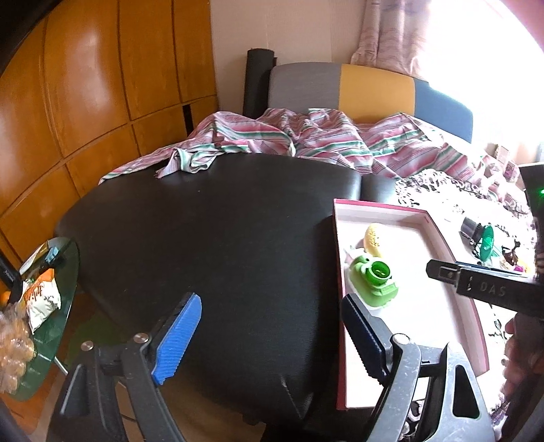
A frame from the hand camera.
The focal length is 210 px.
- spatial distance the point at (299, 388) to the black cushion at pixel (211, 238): 248 millimetres
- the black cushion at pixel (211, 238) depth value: 322 millimetres
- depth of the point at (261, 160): 548 millimetres
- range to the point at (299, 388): 159 millimetres
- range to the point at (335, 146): 626 millimetres
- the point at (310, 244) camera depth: 301 millimetres
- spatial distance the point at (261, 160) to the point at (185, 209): 267 millimetres
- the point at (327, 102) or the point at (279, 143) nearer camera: the point at (279, 143)
